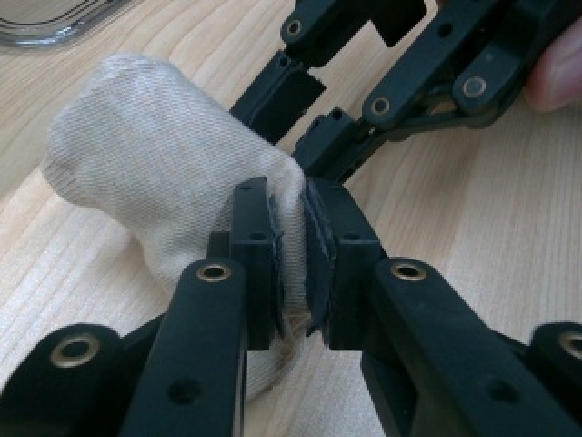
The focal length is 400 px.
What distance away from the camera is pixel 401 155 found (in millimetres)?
172

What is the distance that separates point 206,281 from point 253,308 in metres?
0.011

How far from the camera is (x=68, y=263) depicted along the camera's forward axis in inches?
4.87

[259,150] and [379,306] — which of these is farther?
[259,150]

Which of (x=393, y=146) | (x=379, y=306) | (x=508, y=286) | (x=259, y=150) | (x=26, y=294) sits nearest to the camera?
(x=379, y=306)

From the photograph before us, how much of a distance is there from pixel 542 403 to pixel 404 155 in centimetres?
13.6

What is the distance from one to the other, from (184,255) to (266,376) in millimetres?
41

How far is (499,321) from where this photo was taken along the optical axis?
135 mm

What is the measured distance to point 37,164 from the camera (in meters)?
0.144

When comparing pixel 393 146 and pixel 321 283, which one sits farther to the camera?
pixel 393 146

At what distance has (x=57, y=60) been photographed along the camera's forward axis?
0.178 metres

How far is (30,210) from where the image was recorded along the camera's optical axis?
132mm

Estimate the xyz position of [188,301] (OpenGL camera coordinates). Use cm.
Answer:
(-1.6, -1.3, -6.0)

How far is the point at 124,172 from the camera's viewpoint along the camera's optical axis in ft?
0.284

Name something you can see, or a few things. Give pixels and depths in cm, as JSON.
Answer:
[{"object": "sock", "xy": [144, 164], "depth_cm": 8.6}]

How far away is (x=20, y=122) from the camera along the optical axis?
0.154 meters

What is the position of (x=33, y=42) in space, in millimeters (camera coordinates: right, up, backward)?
(-124, 84, -179)

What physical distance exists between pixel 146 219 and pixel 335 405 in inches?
2.89
